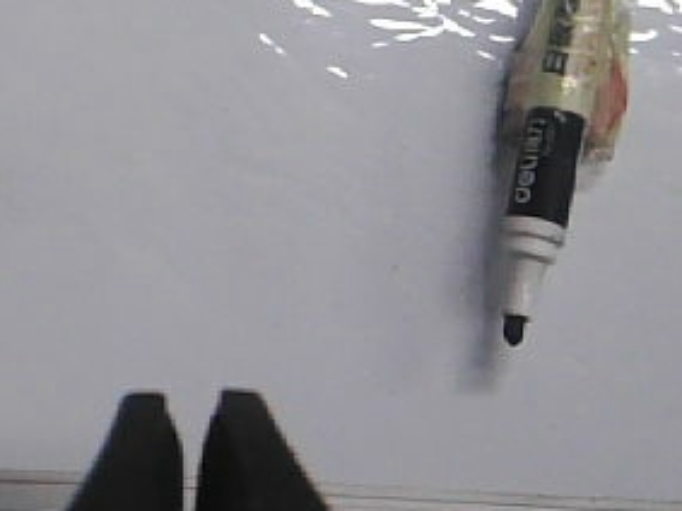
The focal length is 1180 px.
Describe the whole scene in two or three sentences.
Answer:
A pale, smooth surface fills most of the view, with bright glare along the top. A black-and-white marker with its dark tip exposed is at the upper right, with clear tape or plastic wrapped around its upper part. Two dark gripper fingers reach in from the bottom left.
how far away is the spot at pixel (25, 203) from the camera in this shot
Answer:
around 29.5cm
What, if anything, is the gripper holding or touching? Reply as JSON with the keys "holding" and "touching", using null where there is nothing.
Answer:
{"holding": null, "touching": null}
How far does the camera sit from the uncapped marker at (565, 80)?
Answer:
around 29.5cm
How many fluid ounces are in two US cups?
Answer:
Two US cups contain 16 US fluid ounces.
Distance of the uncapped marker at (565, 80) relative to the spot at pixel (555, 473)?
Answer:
around 9.4cm
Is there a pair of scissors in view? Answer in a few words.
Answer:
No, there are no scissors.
